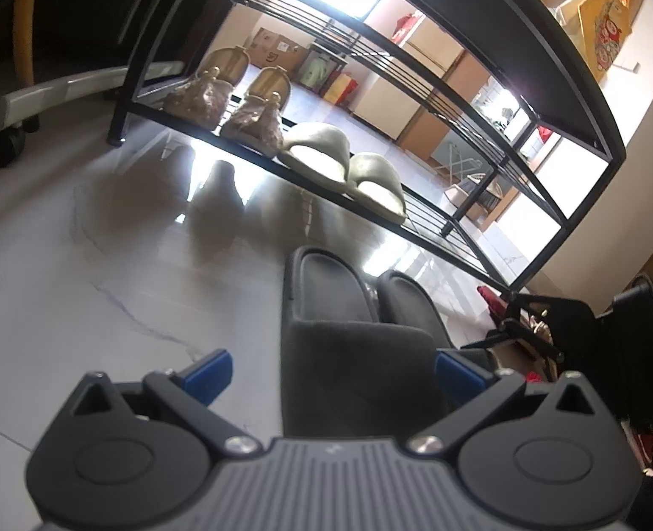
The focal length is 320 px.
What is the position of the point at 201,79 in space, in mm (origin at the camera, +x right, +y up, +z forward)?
(-137, 204, 282)

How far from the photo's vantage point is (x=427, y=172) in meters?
2.114

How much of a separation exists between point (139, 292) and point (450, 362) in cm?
20.2

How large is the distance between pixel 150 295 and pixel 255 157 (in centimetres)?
21.7

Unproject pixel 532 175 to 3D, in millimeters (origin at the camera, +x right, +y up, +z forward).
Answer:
(332, 149, 417)

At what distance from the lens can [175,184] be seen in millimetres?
317

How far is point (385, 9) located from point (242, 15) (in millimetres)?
2553

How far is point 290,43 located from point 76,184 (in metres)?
2.546

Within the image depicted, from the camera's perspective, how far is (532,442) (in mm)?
49

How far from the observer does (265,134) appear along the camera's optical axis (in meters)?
0.320

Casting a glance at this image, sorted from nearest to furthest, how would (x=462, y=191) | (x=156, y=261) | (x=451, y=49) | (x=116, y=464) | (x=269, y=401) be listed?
1. (x=116, y=464)
2. (x=269, y=401)
3. (x=156, y=261)
4. (x=462, y=191)
5. (x=451, y=49)

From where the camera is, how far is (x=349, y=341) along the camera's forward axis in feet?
0.674

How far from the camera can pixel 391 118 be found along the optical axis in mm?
2425

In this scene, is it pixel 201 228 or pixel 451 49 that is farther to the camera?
pixel 451 49

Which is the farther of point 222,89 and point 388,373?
point 222,89

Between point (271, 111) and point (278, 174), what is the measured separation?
87 millimetres

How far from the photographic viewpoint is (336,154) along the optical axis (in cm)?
41.2

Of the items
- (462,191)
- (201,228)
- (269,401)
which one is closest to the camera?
(269,401)

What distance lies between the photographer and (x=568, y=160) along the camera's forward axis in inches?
41.63

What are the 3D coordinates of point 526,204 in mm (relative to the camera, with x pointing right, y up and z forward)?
(922, 291, 1234)

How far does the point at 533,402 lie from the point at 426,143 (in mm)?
2790

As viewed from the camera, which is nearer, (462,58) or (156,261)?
(156,261)

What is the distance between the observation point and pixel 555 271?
1.122m
